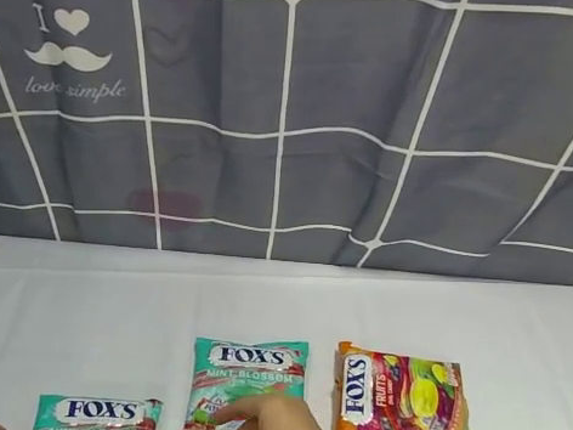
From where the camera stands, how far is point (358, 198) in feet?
2.36

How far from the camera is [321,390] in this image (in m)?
0.64

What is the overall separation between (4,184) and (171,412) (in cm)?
39.8

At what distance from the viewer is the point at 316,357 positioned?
0.67 metres

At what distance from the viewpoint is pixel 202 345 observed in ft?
2.16

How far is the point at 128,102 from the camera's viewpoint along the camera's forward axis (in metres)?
0.62

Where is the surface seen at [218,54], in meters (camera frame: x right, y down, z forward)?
(-0.068, -0.175, 0.562)

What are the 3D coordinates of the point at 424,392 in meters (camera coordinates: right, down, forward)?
(0.152, 0.218, 0.623)

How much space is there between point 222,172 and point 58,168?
0.688ft

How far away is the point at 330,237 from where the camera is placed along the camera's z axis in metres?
0.77

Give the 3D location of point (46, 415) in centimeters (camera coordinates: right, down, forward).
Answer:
(-25.4, 23.5, 55.6)

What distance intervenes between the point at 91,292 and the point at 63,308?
0.05m

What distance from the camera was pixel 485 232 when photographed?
0.72 meters

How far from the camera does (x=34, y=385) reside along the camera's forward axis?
591 mm

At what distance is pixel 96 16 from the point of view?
547 mm
